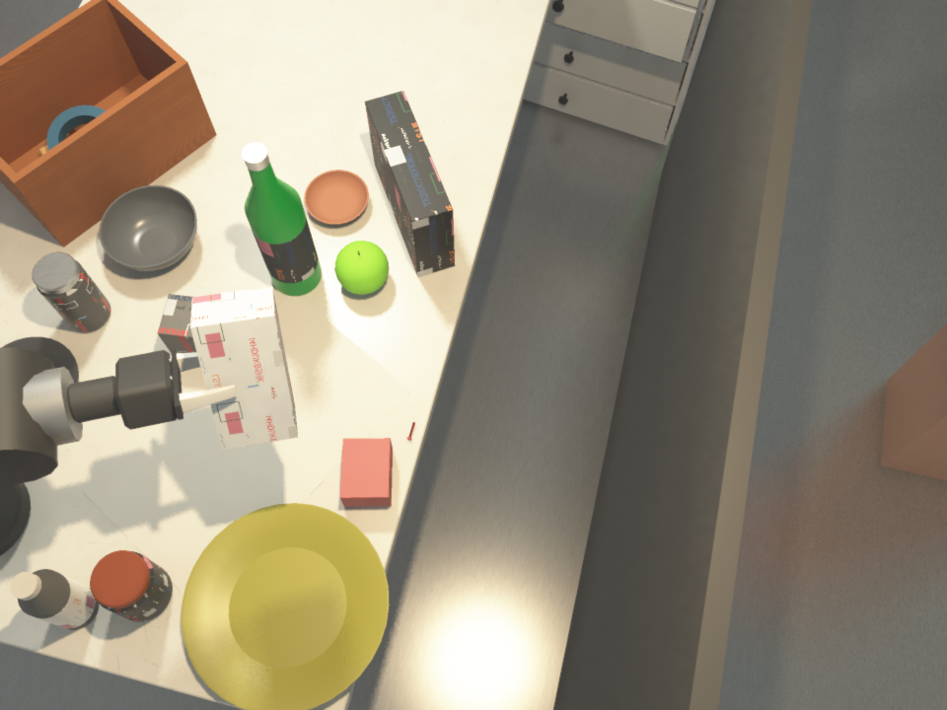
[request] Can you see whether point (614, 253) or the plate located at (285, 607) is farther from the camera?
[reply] Point (614, 253) is further away.
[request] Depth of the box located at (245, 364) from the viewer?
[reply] Depth: 38.7 inches.
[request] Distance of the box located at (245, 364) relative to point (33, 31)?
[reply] Best guess: 93.1 inches.
